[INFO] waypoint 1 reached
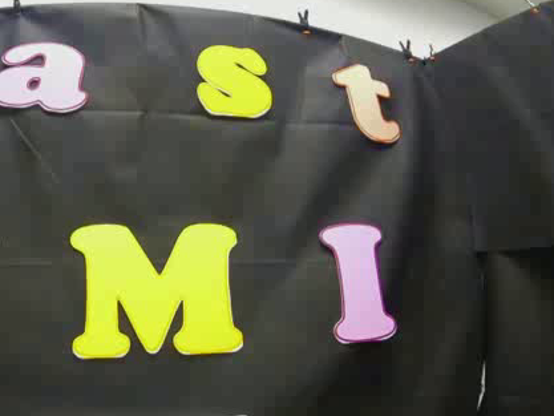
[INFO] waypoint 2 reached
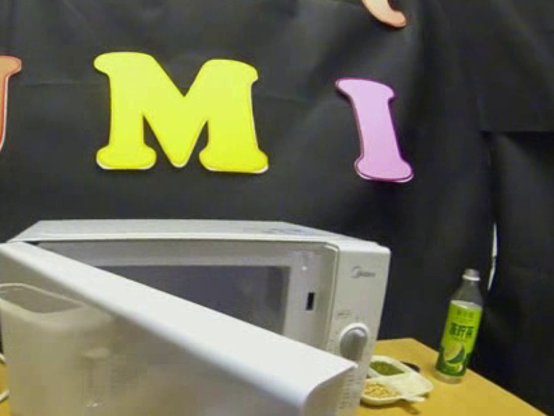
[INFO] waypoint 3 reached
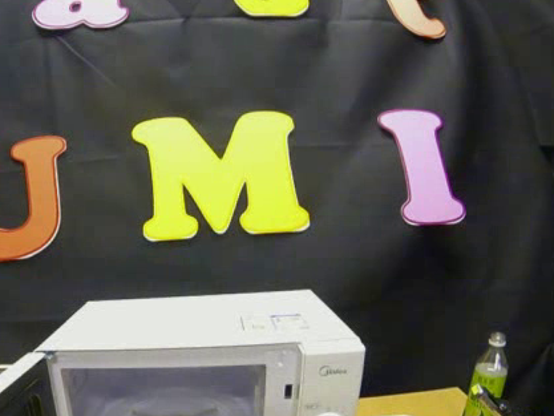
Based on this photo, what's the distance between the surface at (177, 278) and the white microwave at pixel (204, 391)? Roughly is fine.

28 cm

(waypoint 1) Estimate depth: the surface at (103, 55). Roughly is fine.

89 cm

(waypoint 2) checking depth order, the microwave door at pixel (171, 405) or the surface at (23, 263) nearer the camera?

The microwave door at pixel (171, 405)

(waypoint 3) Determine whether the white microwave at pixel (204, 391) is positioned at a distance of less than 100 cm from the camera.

Yes

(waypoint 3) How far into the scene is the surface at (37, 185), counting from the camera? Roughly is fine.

77 cm

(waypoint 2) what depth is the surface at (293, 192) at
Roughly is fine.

89 cm

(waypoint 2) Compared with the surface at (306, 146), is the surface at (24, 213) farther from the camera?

No

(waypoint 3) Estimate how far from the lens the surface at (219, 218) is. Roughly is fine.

85 cm

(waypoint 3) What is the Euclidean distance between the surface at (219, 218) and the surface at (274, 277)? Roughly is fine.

17 cm

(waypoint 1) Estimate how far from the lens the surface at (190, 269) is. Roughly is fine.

81 cm

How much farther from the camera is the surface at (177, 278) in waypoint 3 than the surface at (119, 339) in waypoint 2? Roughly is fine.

65 cm

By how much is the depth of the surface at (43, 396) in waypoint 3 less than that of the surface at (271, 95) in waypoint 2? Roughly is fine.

52 cm

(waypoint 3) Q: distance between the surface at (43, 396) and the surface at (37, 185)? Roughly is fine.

54 cm

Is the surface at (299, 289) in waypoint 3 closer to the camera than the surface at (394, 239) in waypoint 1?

Yes

